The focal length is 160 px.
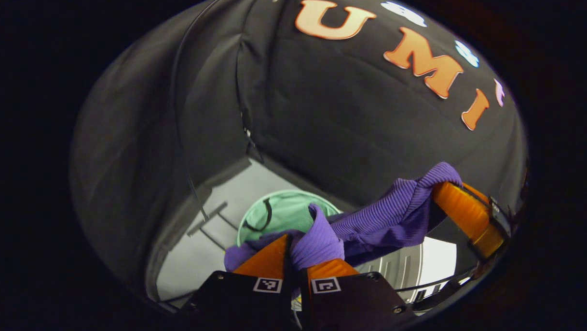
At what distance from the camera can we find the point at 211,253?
2.122 feet

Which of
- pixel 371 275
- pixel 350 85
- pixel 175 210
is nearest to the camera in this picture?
pixel 371 275

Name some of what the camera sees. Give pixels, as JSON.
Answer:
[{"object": "hamper", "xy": [283, 214]}]

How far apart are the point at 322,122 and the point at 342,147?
0.542ft

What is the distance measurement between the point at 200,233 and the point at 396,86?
1.238 metres

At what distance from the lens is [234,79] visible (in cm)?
61.0

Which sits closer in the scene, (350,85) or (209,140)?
(350,85)

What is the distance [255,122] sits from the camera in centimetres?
85.1

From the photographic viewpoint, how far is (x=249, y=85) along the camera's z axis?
667 mm

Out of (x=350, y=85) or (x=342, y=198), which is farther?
(x=342, y=198)

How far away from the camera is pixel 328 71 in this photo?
48.0 cm

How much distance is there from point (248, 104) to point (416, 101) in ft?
2.660

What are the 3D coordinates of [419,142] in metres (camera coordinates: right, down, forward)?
(0.541, -0.119, 0.495)

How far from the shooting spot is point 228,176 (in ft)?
3.057

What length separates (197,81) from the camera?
45.5 centimetres

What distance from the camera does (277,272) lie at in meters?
0.075

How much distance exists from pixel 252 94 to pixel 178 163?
52.9 cm

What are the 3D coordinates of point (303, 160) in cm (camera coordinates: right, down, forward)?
(5.8, -3.2, 88.9)
